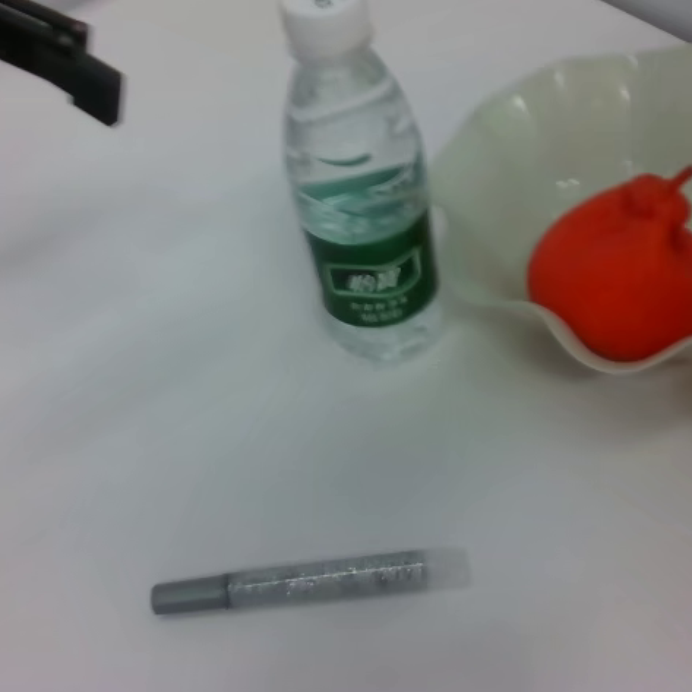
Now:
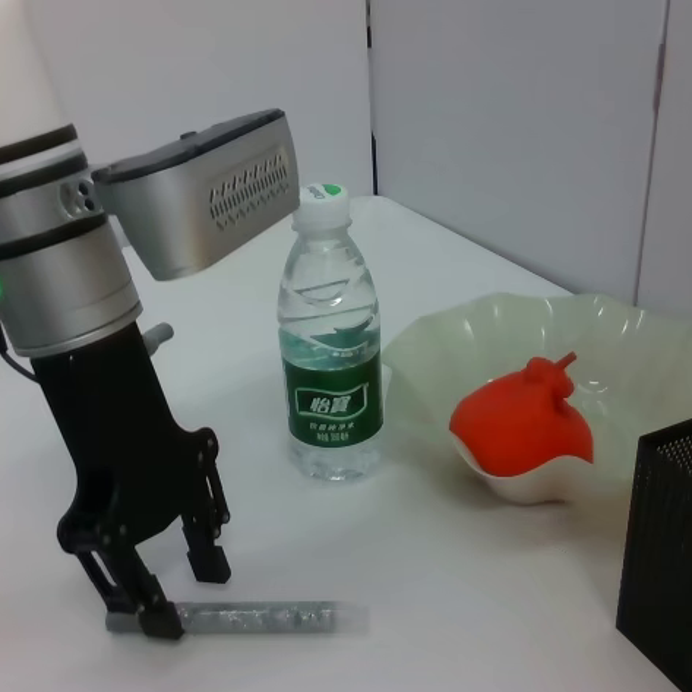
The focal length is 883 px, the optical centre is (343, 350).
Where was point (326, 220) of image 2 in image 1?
[339, 38]
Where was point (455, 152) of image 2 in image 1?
out of view
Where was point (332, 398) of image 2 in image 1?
[377, 274]
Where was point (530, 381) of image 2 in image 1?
[636, 213]
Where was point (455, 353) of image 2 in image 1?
[515, 155]
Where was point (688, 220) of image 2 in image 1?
out of view
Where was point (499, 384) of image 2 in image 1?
[591, 215]
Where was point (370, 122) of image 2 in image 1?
out of view
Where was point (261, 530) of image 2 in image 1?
[311, 443]
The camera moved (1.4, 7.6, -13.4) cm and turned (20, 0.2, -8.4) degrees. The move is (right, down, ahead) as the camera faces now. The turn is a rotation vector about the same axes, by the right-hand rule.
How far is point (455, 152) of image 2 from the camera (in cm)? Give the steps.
In image 1: out of view, so can't triangulate
Depth ≈ 87.2 cm
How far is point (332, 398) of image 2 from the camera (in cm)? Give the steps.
In image 1: (377, 274)
Lens distortion: small
With the camera's turn undone = (377, 274) rotated by (-20, -0.2, 8.4) degrees = (363, 593)
Shift in y = 593 - 398 = 195 px
Pixels from centre = 593 - 350 = 243 px
Depth = (focal length * move down - pixels from centre * move ahead) / shift = (883 * 7.6 - 243 * (-13.4)) / 195 = (6710.8 - (-3256.2)) / 195 = 9967 / 195 = 51.1 cm
